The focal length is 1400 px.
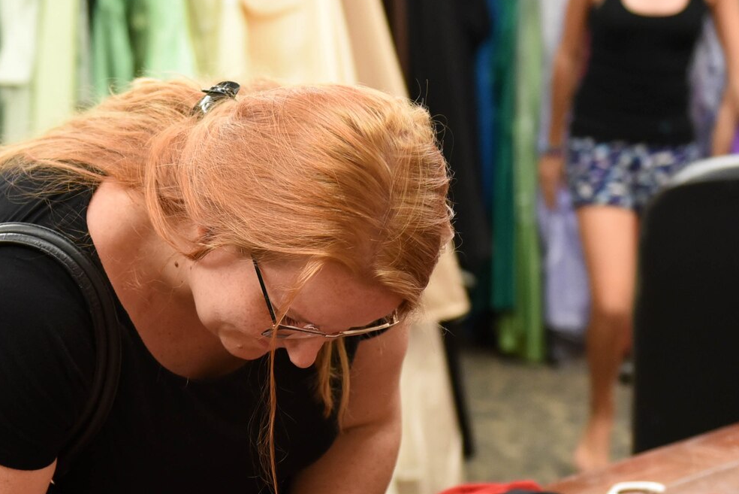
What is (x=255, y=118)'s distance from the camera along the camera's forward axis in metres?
1.13

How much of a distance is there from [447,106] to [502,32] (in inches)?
43.1

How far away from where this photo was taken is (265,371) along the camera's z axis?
4.21 ft

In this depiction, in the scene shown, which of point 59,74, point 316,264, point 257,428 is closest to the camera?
point 316,264

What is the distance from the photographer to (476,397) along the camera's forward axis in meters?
4.51

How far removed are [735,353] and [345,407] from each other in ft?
3.72

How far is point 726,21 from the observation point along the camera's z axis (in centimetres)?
373

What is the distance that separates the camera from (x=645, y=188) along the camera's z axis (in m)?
3.73

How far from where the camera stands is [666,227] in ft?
7.70

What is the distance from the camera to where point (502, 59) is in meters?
4.85

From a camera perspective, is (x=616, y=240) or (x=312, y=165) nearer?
(x=312, y=165)

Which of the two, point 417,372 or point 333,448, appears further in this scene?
point 417,372

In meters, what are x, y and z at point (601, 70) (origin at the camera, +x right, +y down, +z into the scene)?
(0.61, -0.47, 3.75)

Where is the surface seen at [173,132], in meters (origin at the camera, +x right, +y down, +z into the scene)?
(-0.17, -0.10, 1.20)

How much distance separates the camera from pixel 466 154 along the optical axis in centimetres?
361

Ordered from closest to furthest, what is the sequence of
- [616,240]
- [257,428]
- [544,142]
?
[257,428] → [616,240] → [544,142]

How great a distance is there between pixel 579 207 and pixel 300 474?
7.90 ft

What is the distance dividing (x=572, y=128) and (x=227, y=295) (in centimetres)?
276

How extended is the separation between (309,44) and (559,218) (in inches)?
88.1

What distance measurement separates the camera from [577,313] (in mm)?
4905

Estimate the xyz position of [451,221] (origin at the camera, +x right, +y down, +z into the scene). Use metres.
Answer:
(0.07, -0.02, 1.20)

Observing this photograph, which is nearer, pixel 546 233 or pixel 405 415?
pixel 405 415

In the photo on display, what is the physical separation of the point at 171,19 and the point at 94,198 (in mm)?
1628
